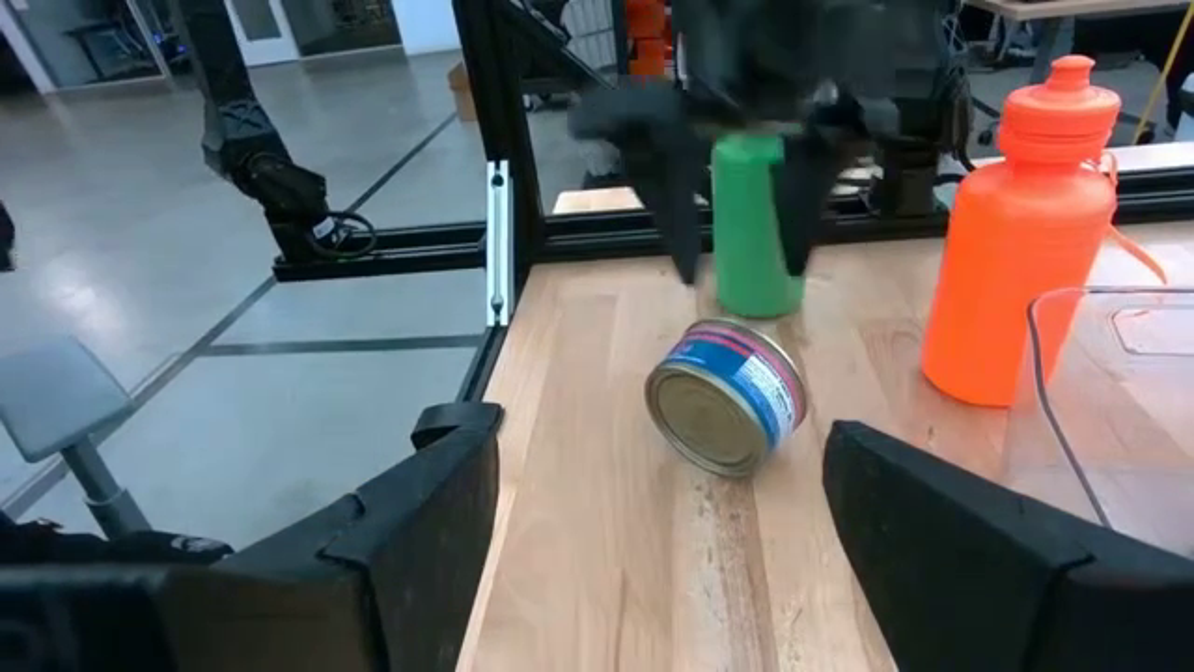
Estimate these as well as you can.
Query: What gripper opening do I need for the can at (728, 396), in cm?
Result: 7.8 centimeters
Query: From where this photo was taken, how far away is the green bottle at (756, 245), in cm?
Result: 44.7 centimeters
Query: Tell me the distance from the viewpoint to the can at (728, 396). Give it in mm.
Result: 312 millimeters
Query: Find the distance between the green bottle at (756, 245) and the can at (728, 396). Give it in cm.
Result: 17.5 centimeters
